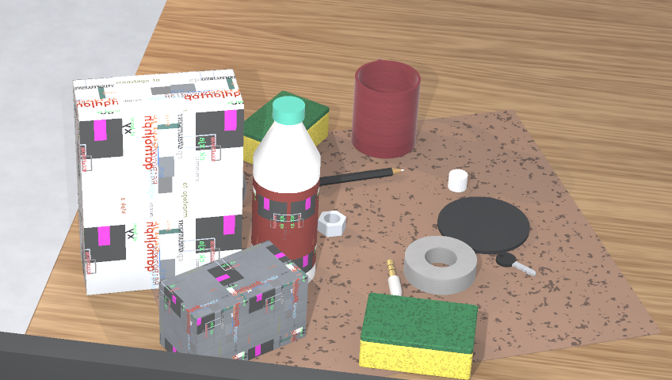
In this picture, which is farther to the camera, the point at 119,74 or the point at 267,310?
the point at 119,74

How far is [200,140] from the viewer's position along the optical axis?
1.635 metres

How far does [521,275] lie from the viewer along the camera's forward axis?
69.60 inches

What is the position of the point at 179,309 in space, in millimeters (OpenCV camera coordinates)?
(-140, 107, 1596)

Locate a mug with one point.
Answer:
(385, 108)

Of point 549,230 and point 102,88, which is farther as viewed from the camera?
point 549,230

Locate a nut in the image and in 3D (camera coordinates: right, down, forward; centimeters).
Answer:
(331, 223), at (-0.4, 3.4, 180.1)

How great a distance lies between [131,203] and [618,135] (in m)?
0.606

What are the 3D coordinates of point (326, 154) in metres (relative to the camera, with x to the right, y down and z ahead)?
(-0.010, -0.038, 1.927)

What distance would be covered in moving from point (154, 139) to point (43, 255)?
4.821 ft

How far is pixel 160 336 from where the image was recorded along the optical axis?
64.97 inches

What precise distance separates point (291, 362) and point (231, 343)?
63mm

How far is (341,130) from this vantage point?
77.47 inches

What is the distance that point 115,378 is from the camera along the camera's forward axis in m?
1.223

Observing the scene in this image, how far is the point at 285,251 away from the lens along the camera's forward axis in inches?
67.07

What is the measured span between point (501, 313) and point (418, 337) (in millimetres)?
128

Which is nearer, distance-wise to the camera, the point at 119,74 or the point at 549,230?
the point at 549,230

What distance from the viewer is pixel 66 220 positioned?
3.130 metres

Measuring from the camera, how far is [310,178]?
1666 millimetres
